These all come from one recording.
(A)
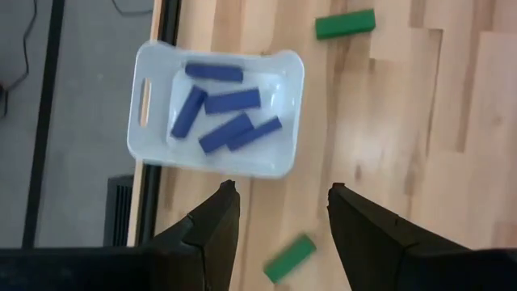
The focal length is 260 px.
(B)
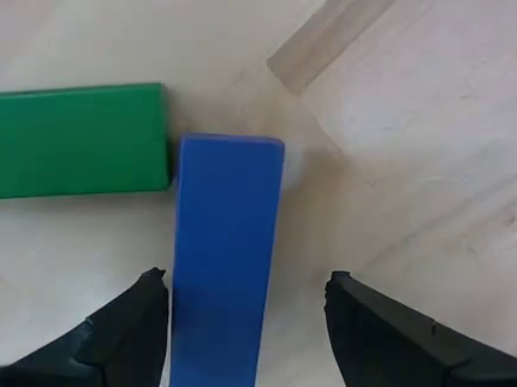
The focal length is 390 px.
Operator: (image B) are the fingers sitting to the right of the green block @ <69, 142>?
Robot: Yes
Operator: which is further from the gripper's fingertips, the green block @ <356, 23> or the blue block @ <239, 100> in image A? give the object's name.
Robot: green block
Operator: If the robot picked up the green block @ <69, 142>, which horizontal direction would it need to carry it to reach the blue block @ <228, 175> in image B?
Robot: right
